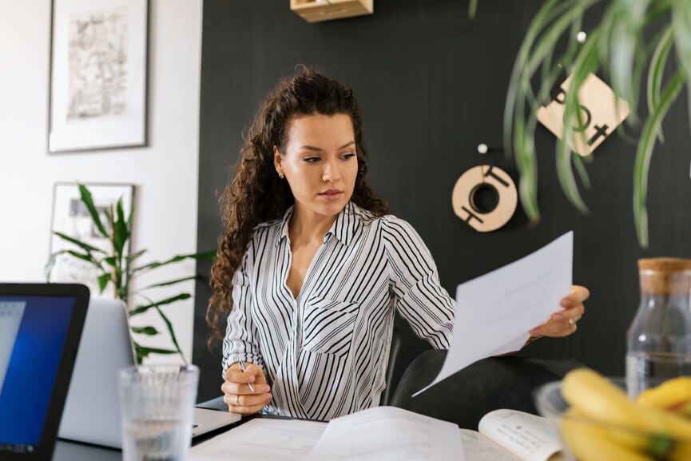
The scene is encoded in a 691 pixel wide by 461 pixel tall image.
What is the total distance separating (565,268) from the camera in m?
0.82

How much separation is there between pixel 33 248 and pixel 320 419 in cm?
266

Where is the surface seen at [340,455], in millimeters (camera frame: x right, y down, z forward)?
(-7, 306, 833)

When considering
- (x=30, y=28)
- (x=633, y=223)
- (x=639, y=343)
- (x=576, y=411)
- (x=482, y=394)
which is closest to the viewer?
(x=576, y=411)

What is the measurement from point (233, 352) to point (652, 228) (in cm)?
153

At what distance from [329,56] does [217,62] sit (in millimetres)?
626

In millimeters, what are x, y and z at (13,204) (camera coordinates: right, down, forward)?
(-1998, -159, 3691)

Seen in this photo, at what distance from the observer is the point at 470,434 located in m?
0.99

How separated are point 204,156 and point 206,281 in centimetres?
61

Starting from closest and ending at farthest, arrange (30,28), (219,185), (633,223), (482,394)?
(482,394) < (633,223) < (219,185) < (30,28)

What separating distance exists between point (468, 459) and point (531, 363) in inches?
17.1

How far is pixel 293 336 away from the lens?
66.1 inches

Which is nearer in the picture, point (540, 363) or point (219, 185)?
point (540, 363)

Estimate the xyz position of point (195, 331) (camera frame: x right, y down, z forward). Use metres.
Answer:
(-0.73, 0.49, 3.00)

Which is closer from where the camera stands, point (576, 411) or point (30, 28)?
point (576, 411)

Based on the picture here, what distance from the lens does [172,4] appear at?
324 cm

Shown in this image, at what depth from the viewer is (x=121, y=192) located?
3.33 metres

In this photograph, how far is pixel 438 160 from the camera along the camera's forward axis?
2.50 meters

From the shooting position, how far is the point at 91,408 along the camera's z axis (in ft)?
3.11

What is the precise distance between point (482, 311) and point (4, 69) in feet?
12.7

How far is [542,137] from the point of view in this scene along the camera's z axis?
2.36m

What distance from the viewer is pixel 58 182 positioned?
3.53 m

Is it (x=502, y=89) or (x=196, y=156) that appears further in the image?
(x=196, y=156)
